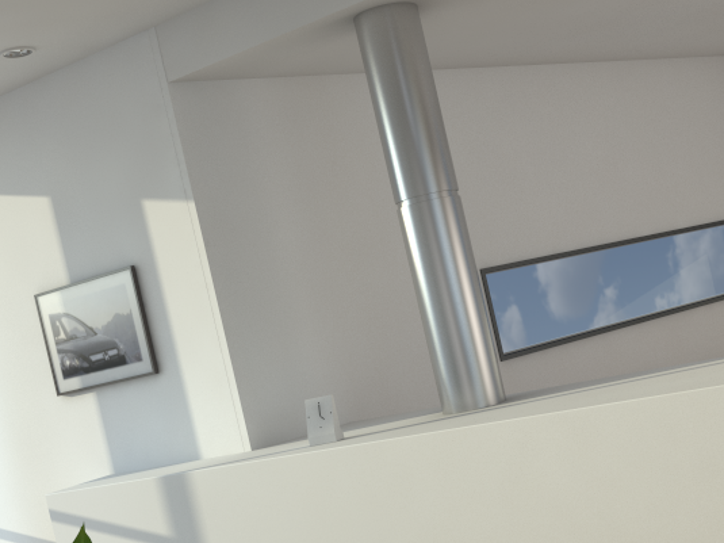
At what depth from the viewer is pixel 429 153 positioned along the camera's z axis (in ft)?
12.9

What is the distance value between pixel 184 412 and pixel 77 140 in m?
1.12

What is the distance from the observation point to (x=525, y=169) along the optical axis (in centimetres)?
540

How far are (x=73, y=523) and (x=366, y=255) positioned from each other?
1492 mm

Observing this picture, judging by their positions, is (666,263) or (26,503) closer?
(26,503)

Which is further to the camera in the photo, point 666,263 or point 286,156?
point 666,263

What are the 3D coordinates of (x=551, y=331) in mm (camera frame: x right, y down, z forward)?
(870, 273, 5455)

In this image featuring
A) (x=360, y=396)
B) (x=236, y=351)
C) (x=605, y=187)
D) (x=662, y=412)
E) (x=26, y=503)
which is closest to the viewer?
(x=662, y=412)

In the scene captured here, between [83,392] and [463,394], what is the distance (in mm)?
1717

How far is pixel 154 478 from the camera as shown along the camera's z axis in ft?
13.8

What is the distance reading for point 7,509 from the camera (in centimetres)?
522

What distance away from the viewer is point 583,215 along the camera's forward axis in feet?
18.3

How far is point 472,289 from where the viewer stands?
12.9 ft

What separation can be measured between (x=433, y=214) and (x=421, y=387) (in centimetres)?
113

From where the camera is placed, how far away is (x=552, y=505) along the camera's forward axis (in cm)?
328

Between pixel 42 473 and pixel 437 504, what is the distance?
2.18 metres

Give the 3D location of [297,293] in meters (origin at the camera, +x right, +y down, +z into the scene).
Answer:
(-0.24, 0.08, 4.58)

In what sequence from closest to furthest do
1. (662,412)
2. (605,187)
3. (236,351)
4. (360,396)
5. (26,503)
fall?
1. (662,412)
2. (236,351)
3. (360,396)
4. (26,503)
5. (605,187)

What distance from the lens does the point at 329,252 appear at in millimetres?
4701

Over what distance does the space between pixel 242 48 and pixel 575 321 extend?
2200mm

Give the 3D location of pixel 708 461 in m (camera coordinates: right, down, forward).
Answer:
(0.89, 0.49, 2.99)

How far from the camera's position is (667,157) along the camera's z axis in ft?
19.7

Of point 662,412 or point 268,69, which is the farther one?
point 268,69
